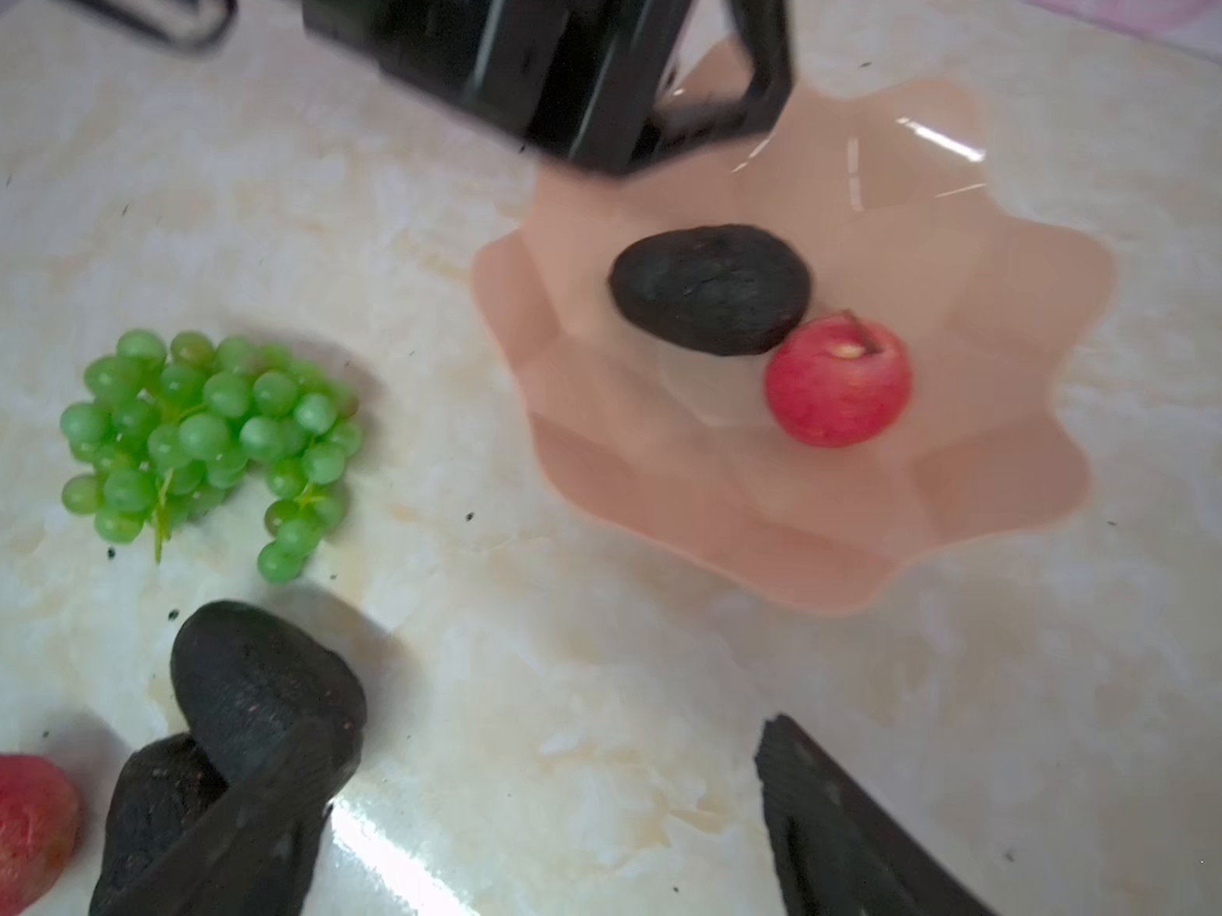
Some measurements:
To head to the dark bumpy avocado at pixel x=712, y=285, should the fruit bowl at pixel x=661, y=445 move down or up in the image? -> Up.
Relative to the dark bumpy avocado at pixel x=712, y=285, how far left/right, up/down and forward/back is the red fruit at pixel x=837, y=383, using the camera's directions? -> Right by 4.5 cm, then down by 4.1 cm, then back by 1.6 cm.
